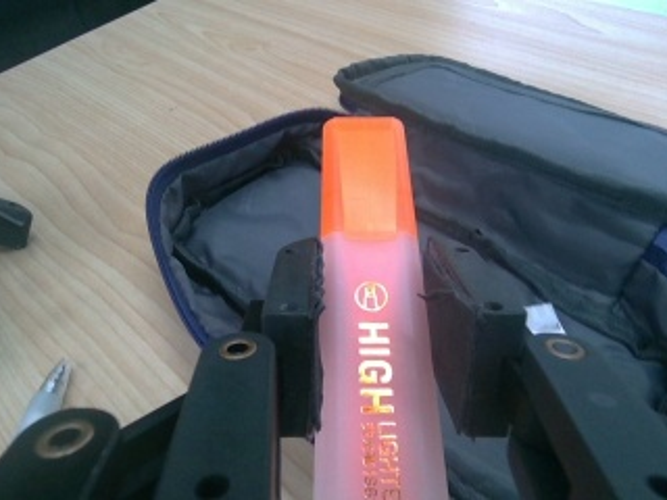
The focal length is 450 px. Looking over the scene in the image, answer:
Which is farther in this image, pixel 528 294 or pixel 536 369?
pixel 528 294

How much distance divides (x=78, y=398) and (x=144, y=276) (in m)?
0.063

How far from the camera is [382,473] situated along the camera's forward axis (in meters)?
0.076

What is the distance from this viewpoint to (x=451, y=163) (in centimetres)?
21.7

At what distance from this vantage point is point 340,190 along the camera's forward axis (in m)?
0.101

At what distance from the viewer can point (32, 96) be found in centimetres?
35.4

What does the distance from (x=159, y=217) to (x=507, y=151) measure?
15.2 cm

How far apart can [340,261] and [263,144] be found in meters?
0.157

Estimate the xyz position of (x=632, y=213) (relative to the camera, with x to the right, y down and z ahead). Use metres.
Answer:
(0.112, -0.014, 0.168)

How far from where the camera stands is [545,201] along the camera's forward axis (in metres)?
0.191

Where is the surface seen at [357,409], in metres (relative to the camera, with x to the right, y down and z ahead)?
(0.004, 0.028, 0.080)

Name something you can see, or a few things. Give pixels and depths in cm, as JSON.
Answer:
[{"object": "case", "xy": [563, 209], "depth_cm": 18.5}, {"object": "orange highlighter", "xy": [369, 303], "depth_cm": 8.9}]

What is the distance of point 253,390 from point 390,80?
0.238 meters

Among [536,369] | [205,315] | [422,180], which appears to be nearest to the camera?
[536,369]

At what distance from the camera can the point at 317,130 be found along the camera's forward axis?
0.819 feet

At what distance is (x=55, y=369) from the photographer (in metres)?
0.187

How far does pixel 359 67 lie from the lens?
0.892 feet

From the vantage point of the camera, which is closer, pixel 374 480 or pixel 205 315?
pixel 374 480
